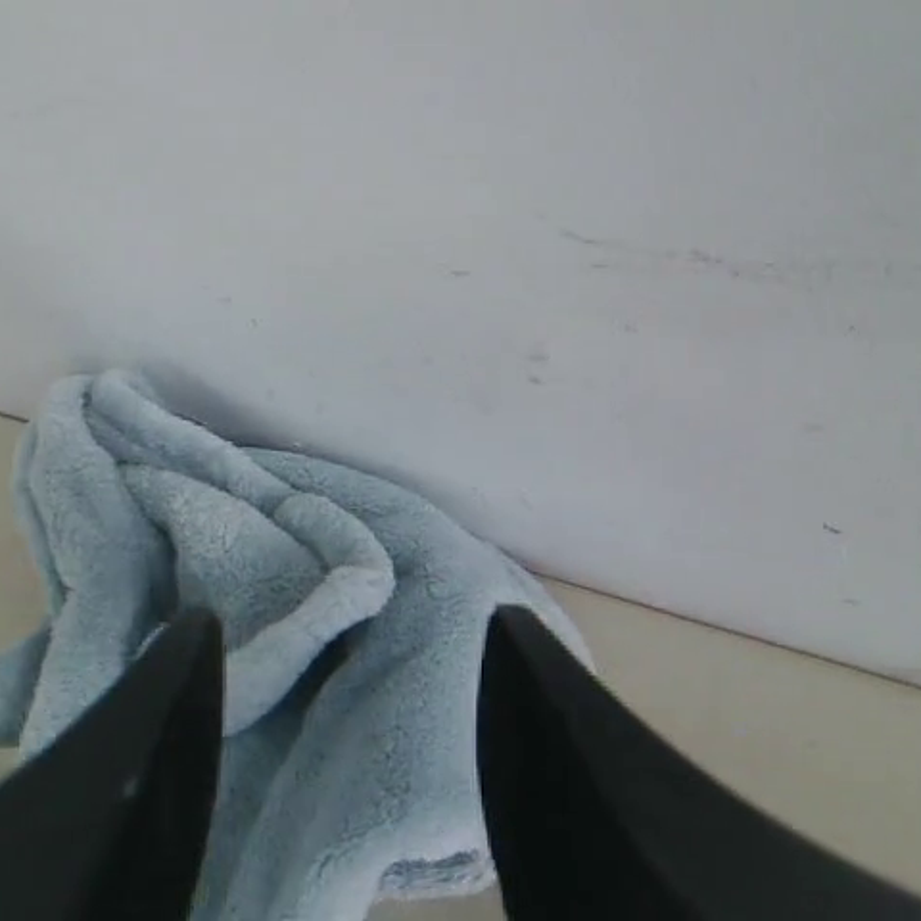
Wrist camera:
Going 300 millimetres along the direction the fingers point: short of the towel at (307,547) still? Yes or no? No
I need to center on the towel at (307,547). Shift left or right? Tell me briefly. From what I can see, left.
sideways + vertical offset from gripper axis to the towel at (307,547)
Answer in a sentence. The gripper should go 14 millimetres to the left and 69 millimetres down.
